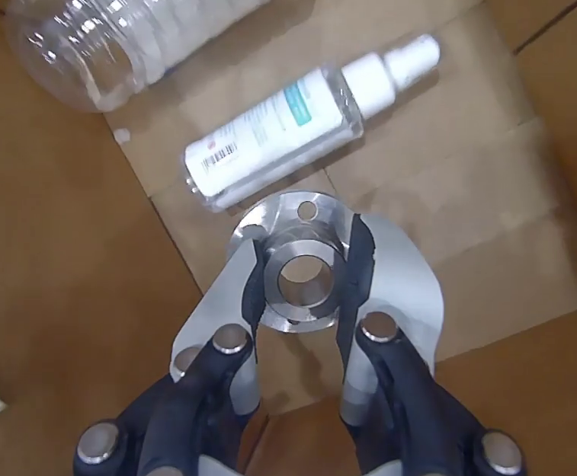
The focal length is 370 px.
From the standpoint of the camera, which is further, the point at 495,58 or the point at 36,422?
the point at 495,58

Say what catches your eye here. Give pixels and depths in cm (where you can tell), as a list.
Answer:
- small white-capped spray bottle [283,126]: 17.5 cm
- metal flange fitting [281,224]: 13.2 cm
- clear plastic bottle [155,27]

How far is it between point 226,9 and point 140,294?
15.6 cm

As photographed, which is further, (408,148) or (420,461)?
(408,148)

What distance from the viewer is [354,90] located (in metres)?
0.17

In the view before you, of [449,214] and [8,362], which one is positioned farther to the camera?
[449,214]

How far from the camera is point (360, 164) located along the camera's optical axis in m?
0.20

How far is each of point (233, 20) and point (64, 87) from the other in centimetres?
9.4

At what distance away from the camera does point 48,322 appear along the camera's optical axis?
0.15 m

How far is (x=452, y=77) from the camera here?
0.591ft

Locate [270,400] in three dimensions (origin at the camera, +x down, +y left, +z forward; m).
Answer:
(0.116, 0.015, 0.254)

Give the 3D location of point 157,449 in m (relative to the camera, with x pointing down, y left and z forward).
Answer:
(0.038, 0.024, 0.065)

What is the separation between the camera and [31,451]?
0.12 meters

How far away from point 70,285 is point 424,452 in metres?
0.16

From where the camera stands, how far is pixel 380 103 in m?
0.17

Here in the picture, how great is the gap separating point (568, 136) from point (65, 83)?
244 mm

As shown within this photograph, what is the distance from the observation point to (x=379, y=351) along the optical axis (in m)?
0.08

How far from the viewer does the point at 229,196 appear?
0.644 ft
